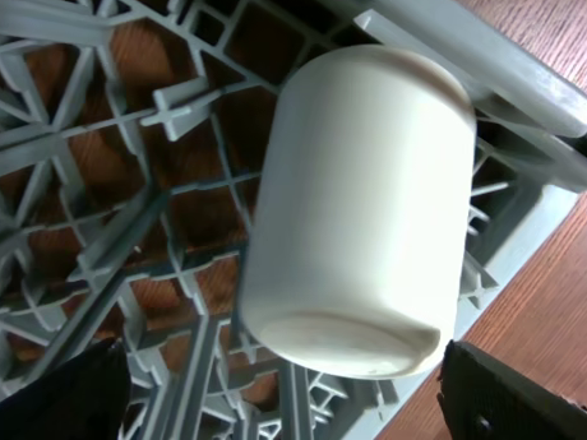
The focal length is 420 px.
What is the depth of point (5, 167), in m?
0.176
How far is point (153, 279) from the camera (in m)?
0.201
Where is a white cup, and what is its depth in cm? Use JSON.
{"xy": [350, 286], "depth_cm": 10.0}
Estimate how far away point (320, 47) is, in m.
0.179
